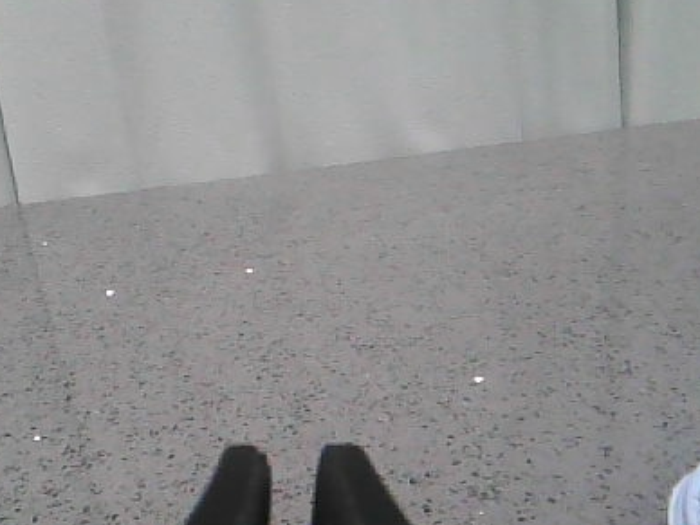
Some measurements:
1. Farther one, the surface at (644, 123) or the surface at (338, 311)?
the surface at (644, 123)
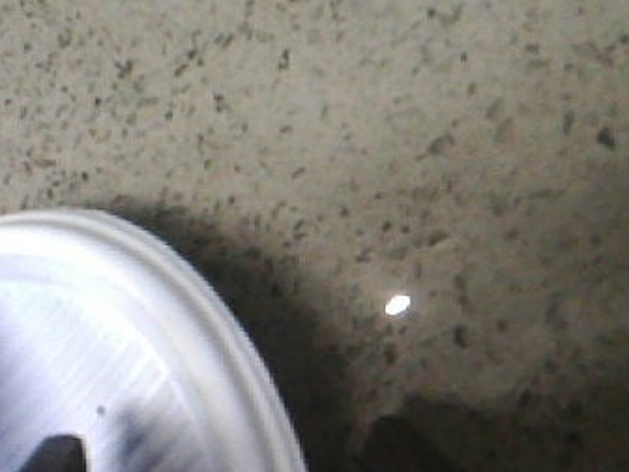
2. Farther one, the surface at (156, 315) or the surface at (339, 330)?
the surface at (339, 330)
